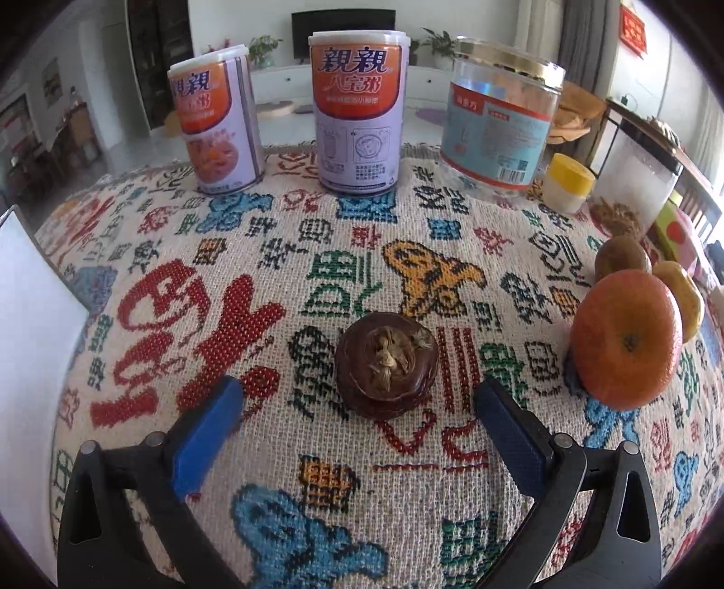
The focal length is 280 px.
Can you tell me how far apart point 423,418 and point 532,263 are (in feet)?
0.42

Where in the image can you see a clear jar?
(497, 123)

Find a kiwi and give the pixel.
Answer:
[622,259]

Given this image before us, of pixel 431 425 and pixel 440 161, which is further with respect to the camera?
pixel 440 161

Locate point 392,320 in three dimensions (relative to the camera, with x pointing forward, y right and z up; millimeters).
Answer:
(110, 14, -8)

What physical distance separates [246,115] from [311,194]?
0.273 ft

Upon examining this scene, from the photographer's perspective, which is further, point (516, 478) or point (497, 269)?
point (497, 269)

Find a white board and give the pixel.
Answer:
[32,362]

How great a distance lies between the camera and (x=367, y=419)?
104 millimetres

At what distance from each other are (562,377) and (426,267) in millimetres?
98

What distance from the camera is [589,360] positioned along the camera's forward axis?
0.09 meters

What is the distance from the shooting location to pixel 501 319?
132mm

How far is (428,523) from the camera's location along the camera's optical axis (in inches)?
3.07

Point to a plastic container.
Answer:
[633,190]

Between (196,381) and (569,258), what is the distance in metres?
0.25

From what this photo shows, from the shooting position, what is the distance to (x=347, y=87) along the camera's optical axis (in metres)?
0.13

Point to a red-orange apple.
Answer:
(625, 340)

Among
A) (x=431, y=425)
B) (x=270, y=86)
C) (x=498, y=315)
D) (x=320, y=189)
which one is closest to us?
(x=431, y=425)

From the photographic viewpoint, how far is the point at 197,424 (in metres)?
0.07

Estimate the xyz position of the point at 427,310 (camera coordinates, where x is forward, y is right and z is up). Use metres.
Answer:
(0.136, 0.035, -0.005)

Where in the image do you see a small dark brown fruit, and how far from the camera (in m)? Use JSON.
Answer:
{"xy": [387, 366], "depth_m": 0.095}

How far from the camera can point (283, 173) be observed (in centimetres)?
21.5

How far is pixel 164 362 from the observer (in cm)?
11.4
